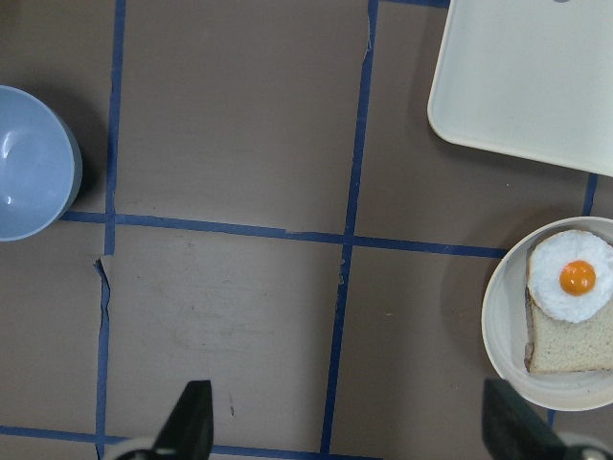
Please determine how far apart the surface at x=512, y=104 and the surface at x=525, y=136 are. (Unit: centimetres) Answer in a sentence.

A string stretched from the surface at x=512, y=104 to the surface at x=525, y=136 would measure 3.4 cm.

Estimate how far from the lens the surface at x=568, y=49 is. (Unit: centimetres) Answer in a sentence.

The camera sees the surface at x=568, y=49 at a depth of 43.4 cm.

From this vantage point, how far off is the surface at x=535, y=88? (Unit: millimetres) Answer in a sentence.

Seen from the camera, the surface at x=535, y=88 lies at a depth of 437 mm.

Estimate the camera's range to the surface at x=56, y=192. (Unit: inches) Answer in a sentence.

Seen from the camera, the surface at x=56, y=192 lies at a depth of 16.8 in.

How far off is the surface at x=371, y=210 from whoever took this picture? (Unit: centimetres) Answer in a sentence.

In camera coordinates, the surface at x=371, y=210 has a depth of 44.9 cm.

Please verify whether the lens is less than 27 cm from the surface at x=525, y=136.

no

